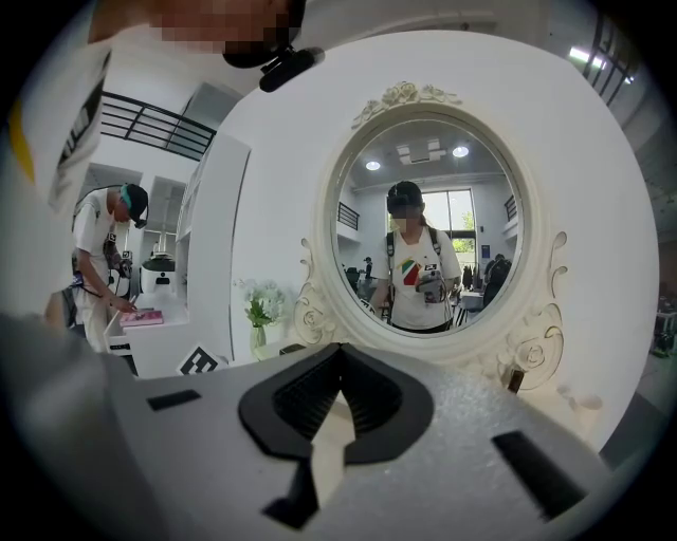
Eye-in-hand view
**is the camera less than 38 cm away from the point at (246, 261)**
no

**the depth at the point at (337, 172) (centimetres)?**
approx. 41.9 cm

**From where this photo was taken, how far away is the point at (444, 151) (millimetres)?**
approx. 308 mm

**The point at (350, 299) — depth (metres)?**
approx. 0.394 m

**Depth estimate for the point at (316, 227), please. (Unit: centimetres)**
approx. 43.1 cm

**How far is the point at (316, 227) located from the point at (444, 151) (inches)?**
approx. 15.6 in

